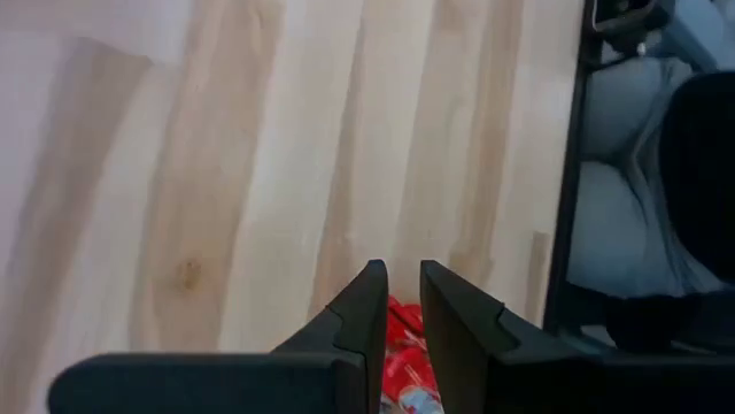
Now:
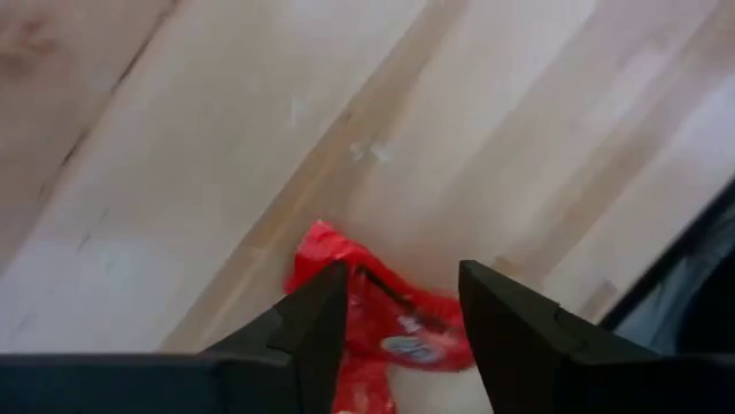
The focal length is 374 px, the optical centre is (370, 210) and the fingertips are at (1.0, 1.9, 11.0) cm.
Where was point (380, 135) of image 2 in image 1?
[346, 227]
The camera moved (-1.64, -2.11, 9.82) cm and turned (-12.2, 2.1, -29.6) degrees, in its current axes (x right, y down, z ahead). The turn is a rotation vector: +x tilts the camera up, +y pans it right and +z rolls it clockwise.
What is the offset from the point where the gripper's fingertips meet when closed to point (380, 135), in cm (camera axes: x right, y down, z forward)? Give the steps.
Same point in image 1: (346, 227)
Lens distortion: small
With the camera's turn undone = (346, 227) rotated by (12.2, -2.1, 29.6) degrees = (347, 132)
Parallax in x = 347 - 380 = -33 px
Pixels from centre = 347 - 370 = -23 px
Depth = (focal length * move right - pixels from centre * move ahead) / parallax = (374 * (-1.64) - (-23) * 9.82) / (-33) = (-613.36 - (-225.86)) / (-33) = -387.5 / (-33) = 11.7 cm
Right of the camera = (x - centre x) * depth / focal length = (380 - 370) * 11.7 / 374 = 0.3 cm
Down from the camera = (y - centre y) * depth / focal length = (135 - 210) * 11.7 / 374 = -2.3 cm
From the fingertips = (right, down, depth) - fingertips = (0.3, -2.3, 11.7) - (1.0, 1.9, 11.0) = (-0.7, -4.2, 0.7) cm
Between the fingers? no
